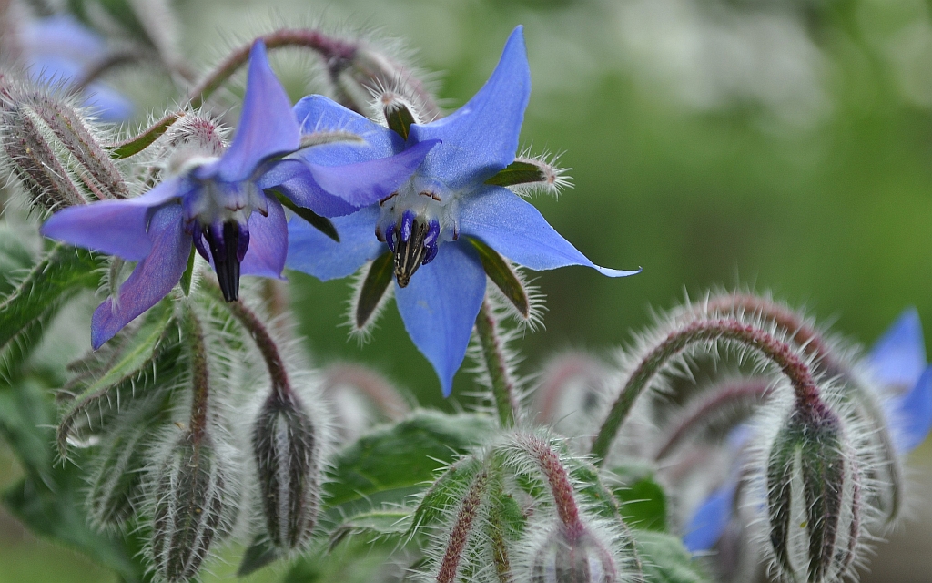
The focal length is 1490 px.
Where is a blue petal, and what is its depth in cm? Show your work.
Location: (519, 231)
Edges: (461, 201), (633, 274)
Apparent size = √((633 - 461)² + (274 - 201)²) = 187 px
Actual size ≈ 1.4 cm
Depth = focal length · actual size / apparent size = 1490 · 1.4 / 187 = 11.2 cm
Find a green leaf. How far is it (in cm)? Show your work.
Location: (402, 456)
Edges: (324, 499), (489, 417)
Apparent size = √((489 - 324)² + (499 - 417)²) = 184 px
Actual size ≈ 1.6 cm
Depth = focal length · actual size / apparent size = 1490 · 1.6 / 184 = 13.0 cm
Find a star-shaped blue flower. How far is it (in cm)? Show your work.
Location: (209, 209)
Edges: (92, 321), (417, 153)
Apparent size = √((417 - 92)² + (321 - 153)²) = 366 px
Actual size ≈ 2.5 cm
Depth = focal length · actual size / apparent size = 1490 · 2.5 / 366 = 10.2 cm
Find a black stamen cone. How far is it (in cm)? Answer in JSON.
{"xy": [226, 259], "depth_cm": 10.4}
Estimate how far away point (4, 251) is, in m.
0.131
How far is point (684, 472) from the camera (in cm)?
16.3
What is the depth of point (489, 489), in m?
0.113
